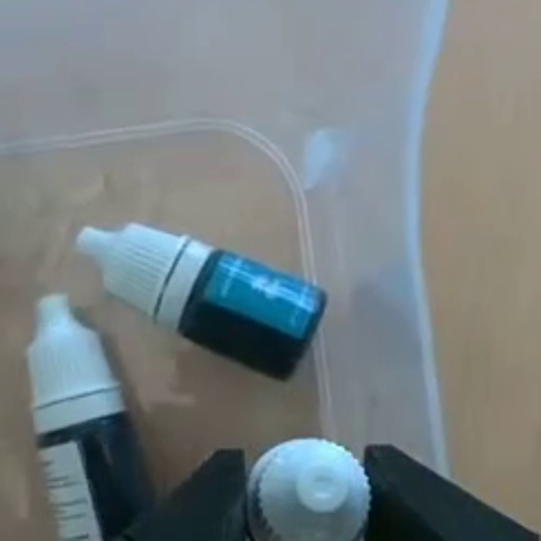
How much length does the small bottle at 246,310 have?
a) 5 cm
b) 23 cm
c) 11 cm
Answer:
a)
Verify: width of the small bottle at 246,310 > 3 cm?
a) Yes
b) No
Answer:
b)
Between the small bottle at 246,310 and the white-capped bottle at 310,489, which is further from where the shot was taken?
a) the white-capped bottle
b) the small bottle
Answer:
b)
